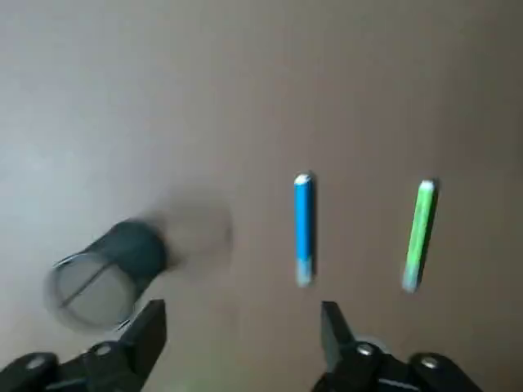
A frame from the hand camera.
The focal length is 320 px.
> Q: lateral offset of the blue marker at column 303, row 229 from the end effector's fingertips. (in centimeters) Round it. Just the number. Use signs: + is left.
-6
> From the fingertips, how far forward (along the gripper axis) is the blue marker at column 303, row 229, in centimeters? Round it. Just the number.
22
